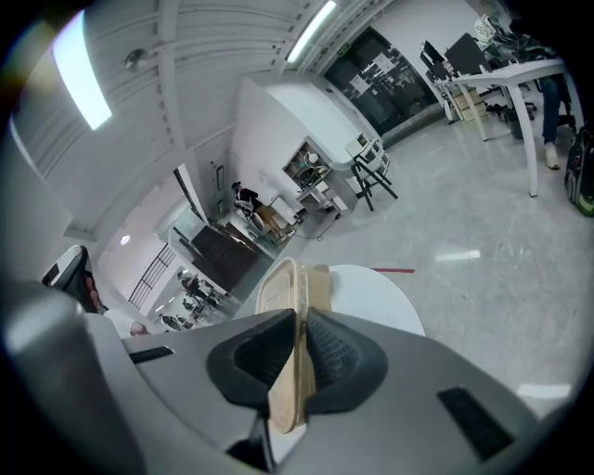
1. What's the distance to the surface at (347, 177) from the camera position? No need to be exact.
Approximately 164cm.
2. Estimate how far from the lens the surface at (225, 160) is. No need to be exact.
Roughly 369cm from the viewpoint.
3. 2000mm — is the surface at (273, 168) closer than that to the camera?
No
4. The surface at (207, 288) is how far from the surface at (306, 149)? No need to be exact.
Looks like 456cm.
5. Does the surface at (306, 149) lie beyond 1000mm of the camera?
Yes
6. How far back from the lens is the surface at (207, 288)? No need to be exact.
Estimated at 379cm.
